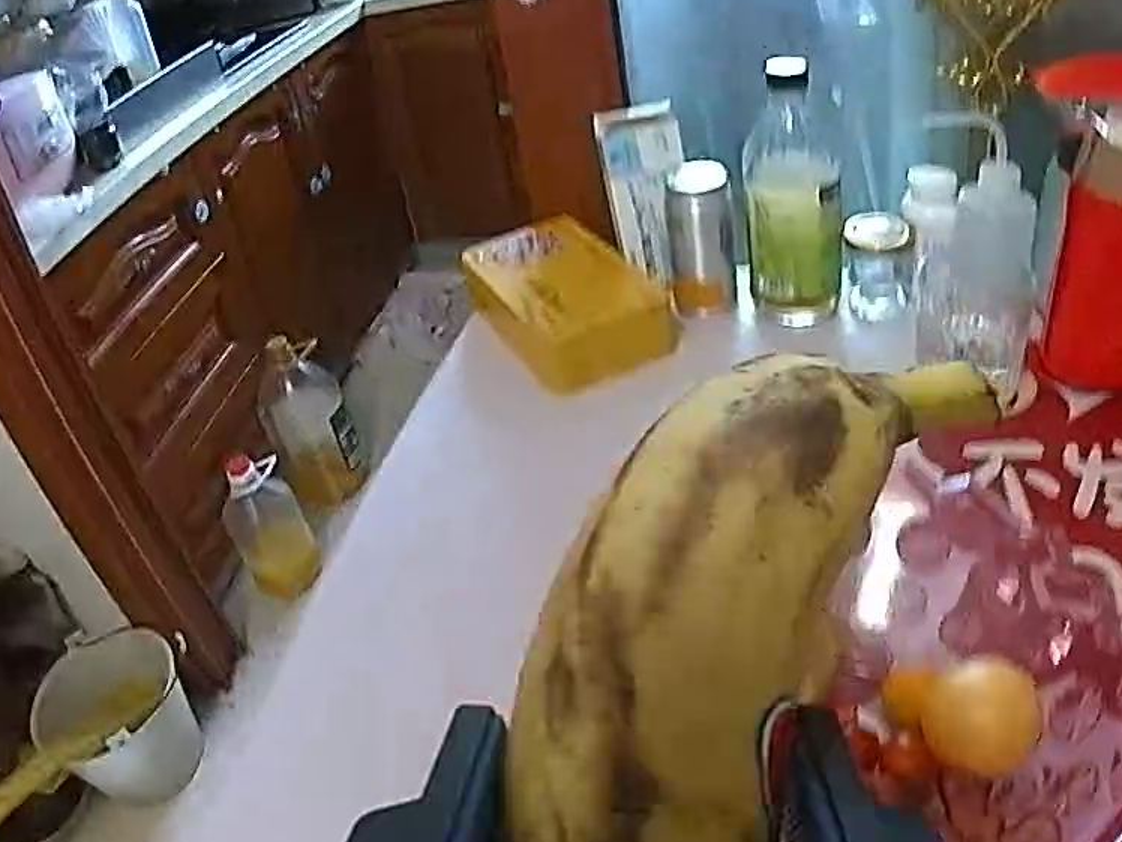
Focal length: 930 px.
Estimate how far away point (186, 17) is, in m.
1.54
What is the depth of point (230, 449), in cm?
151.6
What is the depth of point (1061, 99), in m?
0.48
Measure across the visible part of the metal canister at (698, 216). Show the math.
Real size ≈ 12.1 cm
Edges: (697, 159), (702, 314)
Size in the image = √((702 - 697)² + (314 - 159)²) = 155 px
